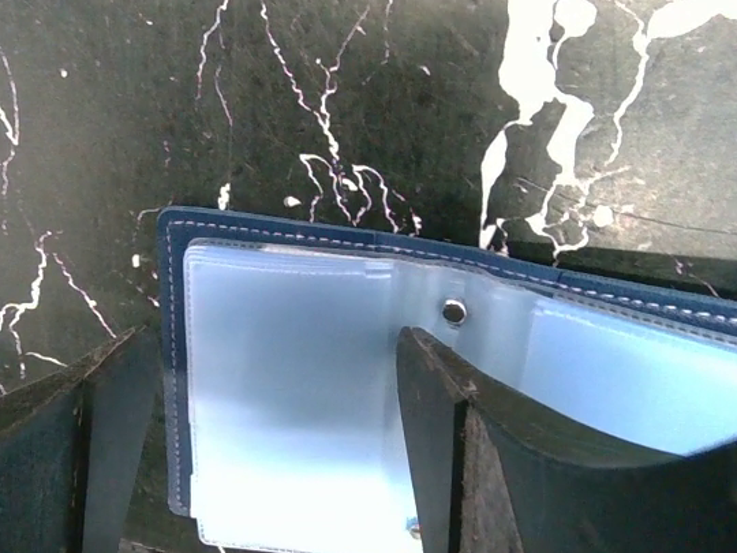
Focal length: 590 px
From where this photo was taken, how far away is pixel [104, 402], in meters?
Roughly 0.106 meters.

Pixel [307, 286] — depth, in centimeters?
That's 14.6 centimeters.

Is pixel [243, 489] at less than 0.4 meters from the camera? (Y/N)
Y

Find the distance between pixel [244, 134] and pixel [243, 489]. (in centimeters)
Approximately 10.2 centimeters.

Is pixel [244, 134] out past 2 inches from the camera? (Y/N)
Y

